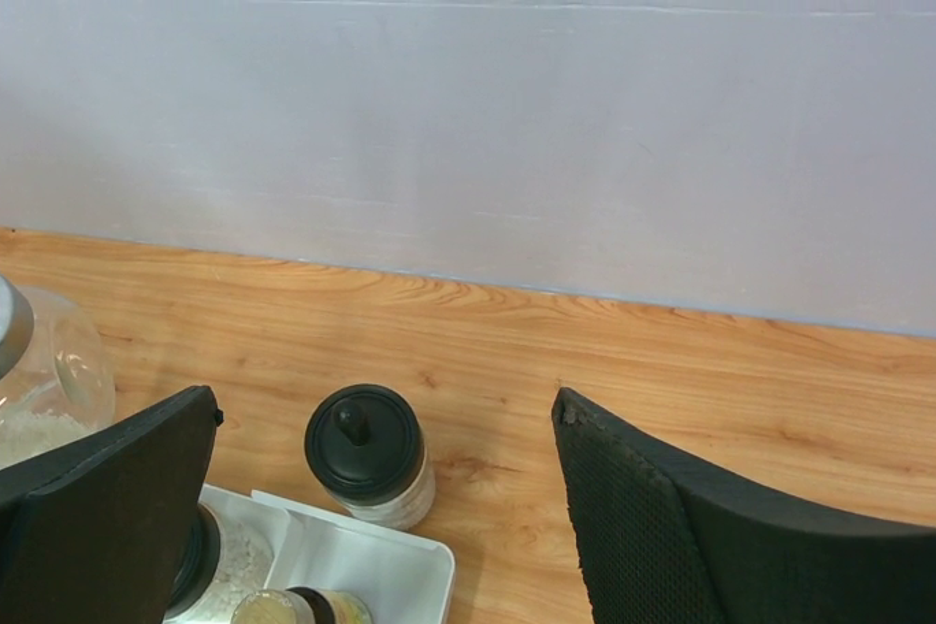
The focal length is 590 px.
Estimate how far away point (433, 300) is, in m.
0.47
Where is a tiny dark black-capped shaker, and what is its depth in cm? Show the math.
Position in the image: (368, 459)
Edges: (317, 478), (424, 442)
Size in pixels = √((424 − 317)² + (478 − 442)²) = 113 px
Physical size ≈ 5.8 cm
Distance from the camera = focal length × physical size ÷ size in pixels = 590 × 5.8 ÷ 113 = 30.3 cm
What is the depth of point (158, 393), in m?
0.46
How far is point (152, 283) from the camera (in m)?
0.52
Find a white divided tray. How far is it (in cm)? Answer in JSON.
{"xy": [335, 553], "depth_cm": 38.5}
